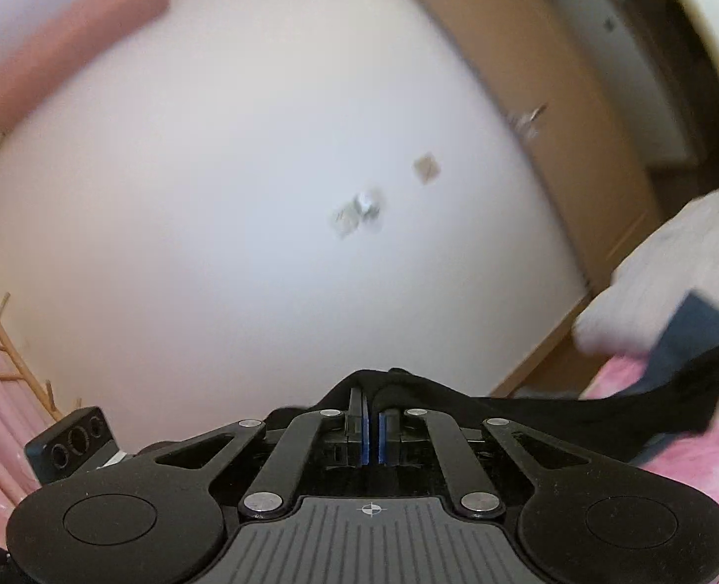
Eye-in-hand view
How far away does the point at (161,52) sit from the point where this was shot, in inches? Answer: It's 44.6 in away.
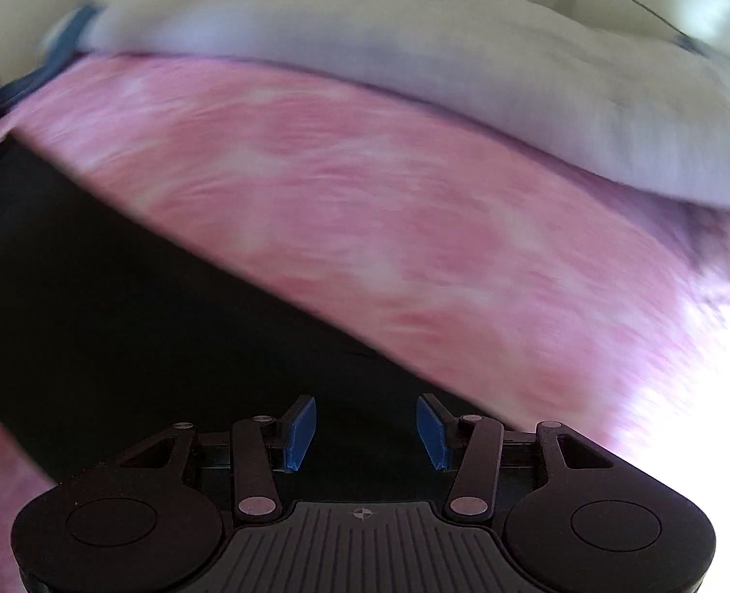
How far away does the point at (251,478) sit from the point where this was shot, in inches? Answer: It's 2.5 in away.
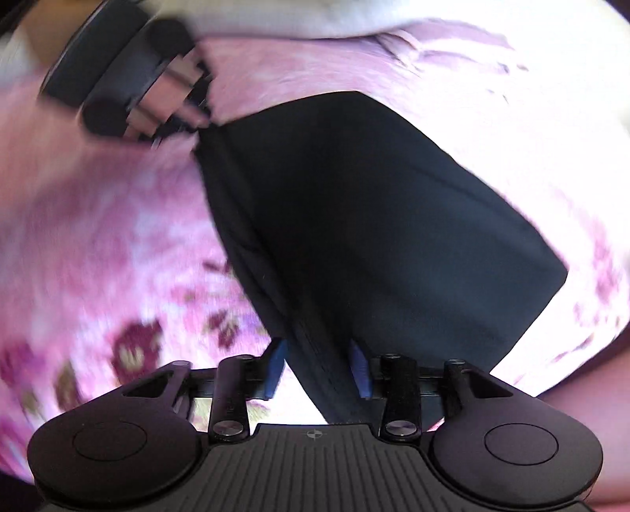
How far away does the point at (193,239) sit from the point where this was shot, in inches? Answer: It's 9.0 in away.
